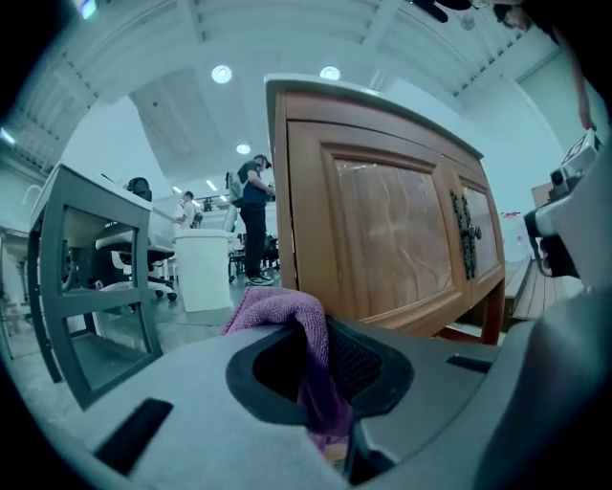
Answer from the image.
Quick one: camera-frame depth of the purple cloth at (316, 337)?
I'd estimate 8.3 centimetres.
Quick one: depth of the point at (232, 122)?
I'd estimate 413.6 centimetres.
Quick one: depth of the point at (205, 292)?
I'd estimate 59.7 centimetres.
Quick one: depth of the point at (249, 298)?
I'd estimate 10.6 centimetres.
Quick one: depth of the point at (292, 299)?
I'd estimate 9.4 centimetres.
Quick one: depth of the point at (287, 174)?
I'd estimate 13.7 centimetres.
